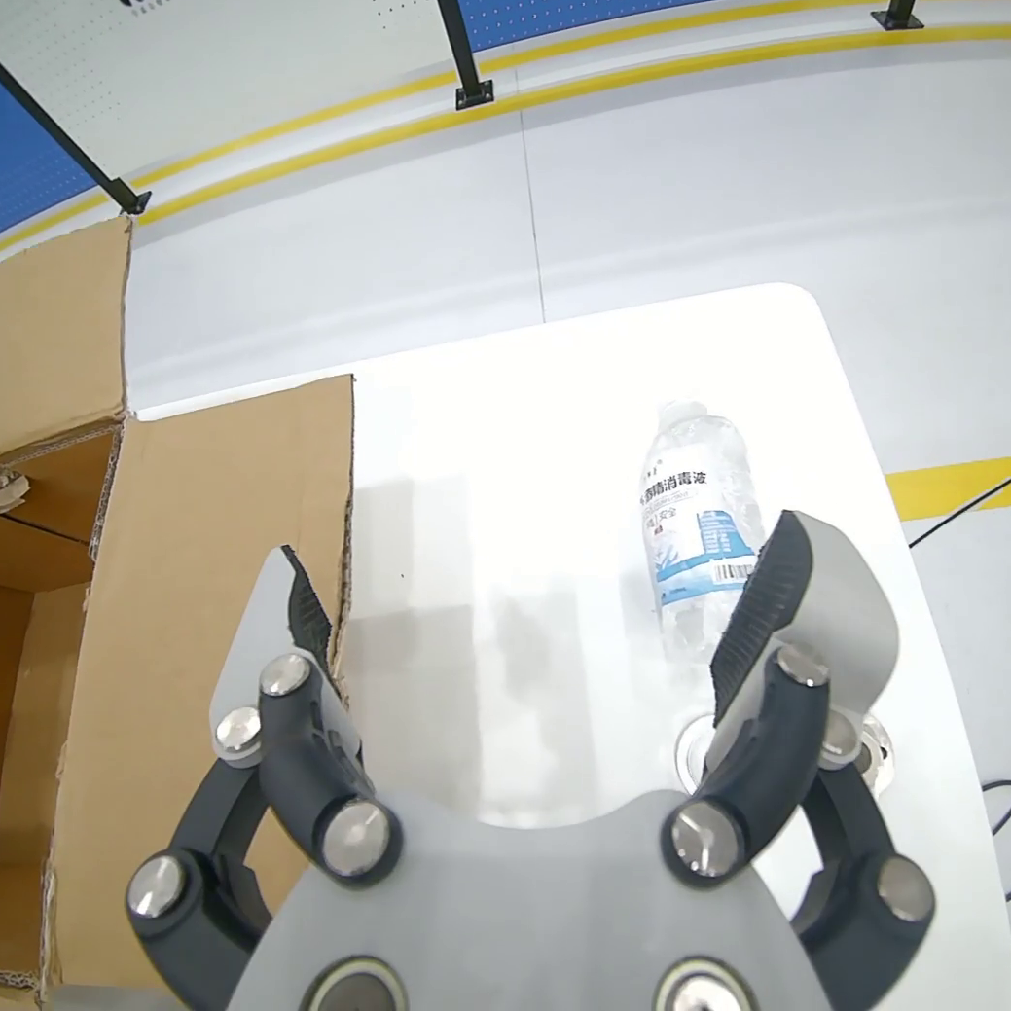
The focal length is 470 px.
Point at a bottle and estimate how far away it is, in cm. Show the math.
Position in the image: (695, 523)
Edges: (643, 541), (760, 519)
Apparent size = sqrt((760 - 643)^2 + (541 - 519)^2) = 119 px
Actual size ≈ 6.8 cm
Depth = focal length * actual size / apparent size = 470 * 6.8 / 119 = 26.9 cm
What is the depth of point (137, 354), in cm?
142.2
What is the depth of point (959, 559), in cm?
78.4
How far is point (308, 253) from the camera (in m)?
1.446
